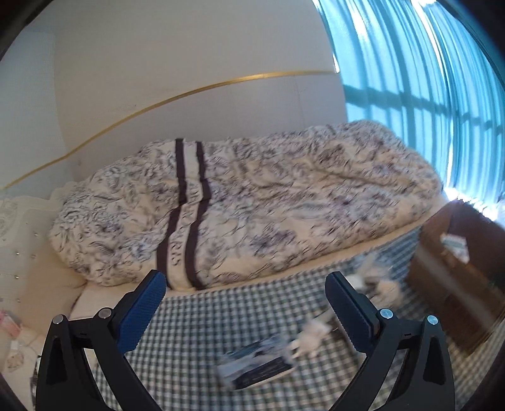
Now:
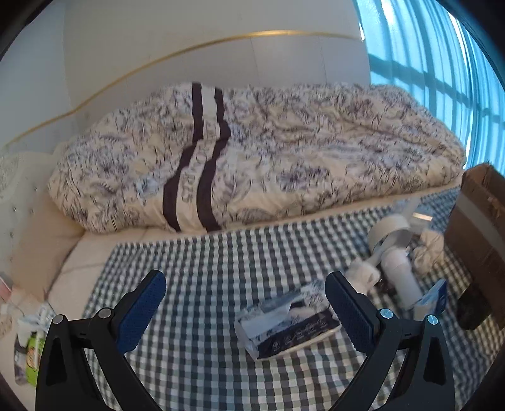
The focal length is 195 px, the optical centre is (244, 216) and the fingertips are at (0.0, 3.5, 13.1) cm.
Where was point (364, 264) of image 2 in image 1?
[314, 321]
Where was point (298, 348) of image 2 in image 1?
[262, 383]
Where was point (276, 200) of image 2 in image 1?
[250, 265]
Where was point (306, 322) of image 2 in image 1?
[268, 365]
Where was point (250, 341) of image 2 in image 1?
[226, 378]
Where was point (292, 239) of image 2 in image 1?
[263, 297]
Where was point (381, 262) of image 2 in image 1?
[334, 317]
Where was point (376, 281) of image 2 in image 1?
[326, 333]
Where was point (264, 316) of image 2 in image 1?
[236, 361]
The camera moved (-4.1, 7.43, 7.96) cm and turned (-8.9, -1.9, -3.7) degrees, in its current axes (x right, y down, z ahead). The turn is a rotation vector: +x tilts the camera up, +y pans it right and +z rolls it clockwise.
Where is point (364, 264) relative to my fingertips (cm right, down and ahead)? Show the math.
Same point in image 1: (314, 321)
Lens distortion: too large to triangulate
Depth by eye ≈ 21.4 cm
Right of the camera ≈ 15.6 cm
Down from the camera ≈ 6.1 cm
From the fingertips = (right, down, depth) - fingertips = (15.6, 6.1, 21.4) - (0.0, 3.5, 13.1) = (15.6, 2.6, 8.3) cm
Between the fingers? no
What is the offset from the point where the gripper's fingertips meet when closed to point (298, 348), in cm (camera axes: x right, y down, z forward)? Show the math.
Same point in image 1: (262, 383)
Lens distortion: too large to triangulate
Depth by eye ≈ 18.6 cm
Right of the camera ≈ 6.3 cm
Down from the camera ≈ 15.5 cm
From the fingertips = (right, down, depth) - fingertips = (6.3, 15.5, 18.6) - (0.0, 3.5, 13.1) = (6.3, 12.0, 5.5) cm
Between the fingers? no
